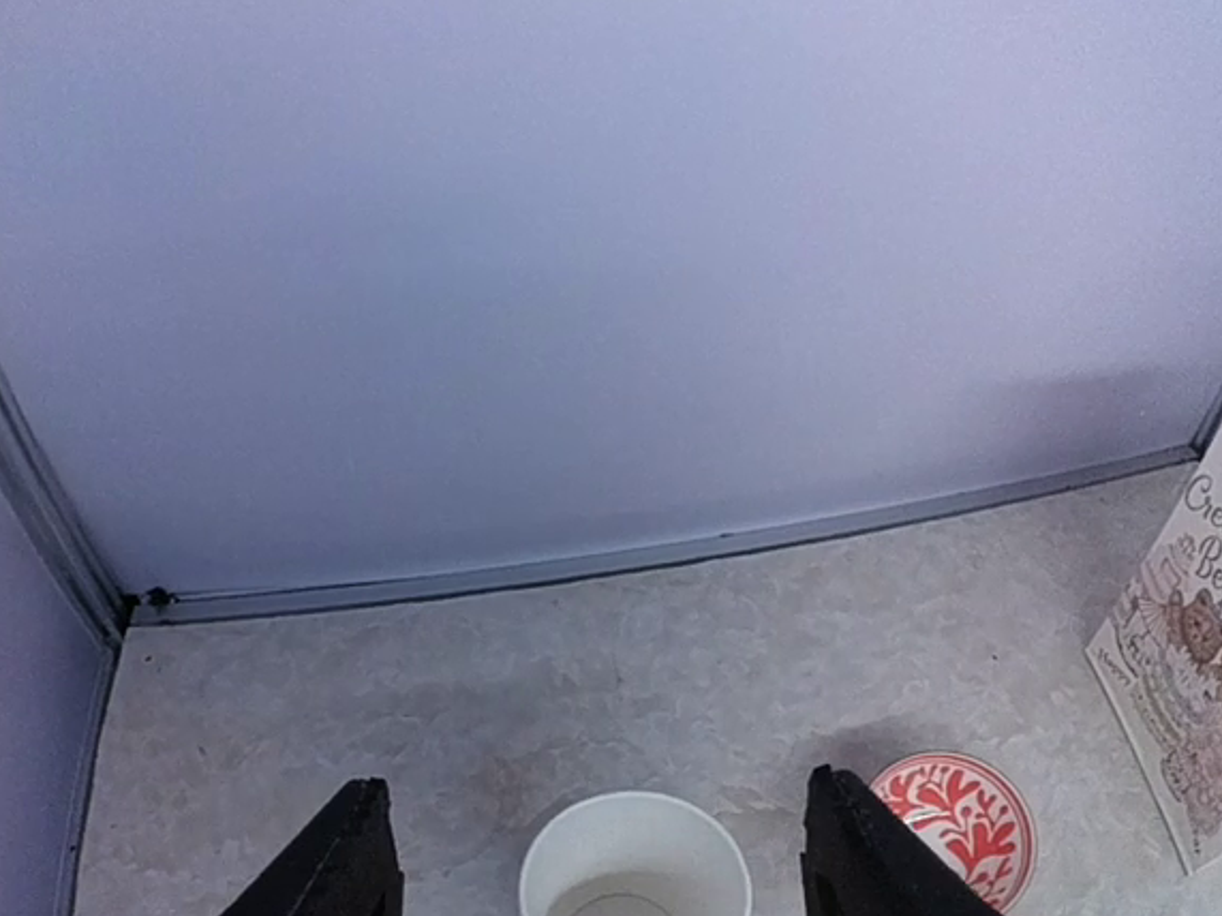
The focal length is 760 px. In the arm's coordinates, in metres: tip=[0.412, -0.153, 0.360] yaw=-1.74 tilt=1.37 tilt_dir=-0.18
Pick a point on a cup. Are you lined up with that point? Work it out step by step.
Cup: pixel (634, 872)
Spot straight below the gripper: below the image
Gap right in the image ≈ 0.022 m
Gap up in the image ≈ 0.083 m
Image right, in the arm's axes = (cos(yaw), sin(yaw)) = (cos(-1.74), sin(-1.74)) = (-0.168, -0.986)
Image up, in the arm's axes = (-sin(yaw), cos(yaw)) = (0.986, -0.168)
Move = gap right × image right + gap up × image up = 0.022 × (-0.168, -0.986) + 0.083 × (0.986, -0.168) = (0.078, -0.036) m
New position = tip + move = (0.412, -0.153) + (0.078, -0.036) = (0.490, -0.189) m
Length of the move = √(0.078² + (-0.036)²) = 0.086 m
Lined up (within 0.02 m)? 0.086 ≥ 0.02, so no
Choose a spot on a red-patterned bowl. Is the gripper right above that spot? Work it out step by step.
Red-patterned bowl: pixel (966, 812)
Spot straight below the gripper: below the image
Gap right in the image ≈ 0.233 m
Gap up in the image ≈ 0.121 m
Image right, in the arm's axes = (cos(yaw), sin(yaw)) = (cos(-1.74), sin(-1.74)) = (-0.168, -0.986)
Image up, in the arm's axes = (-sin(yaw), cos(yaw)) = (0.986, -0.168)
Move = gap right × image right + gap up × image up = 0.233 × (-0.168, -0.986) + 0.121 × (0.986, -0.168) = (0.080, -0.250) m
New position = tip + move = (0.412, -0.153) + (0.080, -0.250) = (0.492, -0.403) m
Length of the move = √(0.080² + (-0.250)²) = 0.262 m
Lined up (within 0.02 m)? 0.262 ≥ 0.02, so no
